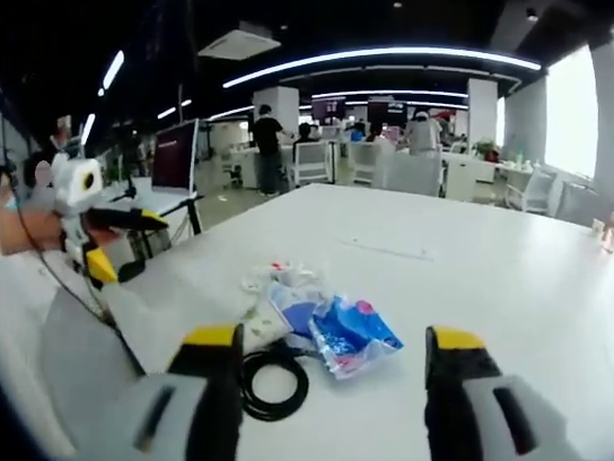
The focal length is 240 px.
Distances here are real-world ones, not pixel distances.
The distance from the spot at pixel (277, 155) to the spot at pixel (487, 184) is 4.22 m.
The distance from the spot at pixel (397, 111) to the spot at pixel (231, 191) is 3.28 m.
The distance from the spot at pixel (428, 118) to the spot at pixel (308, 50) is 2.73 m.
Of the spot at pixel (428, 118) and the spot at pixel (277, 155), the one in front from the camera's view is the spot at pixel (428, 118).
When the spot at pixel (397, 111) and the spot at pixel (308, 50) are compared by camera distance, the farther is the spot at pixel (308, 50).
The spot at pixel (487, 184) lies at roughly 3.81 m from the camera.
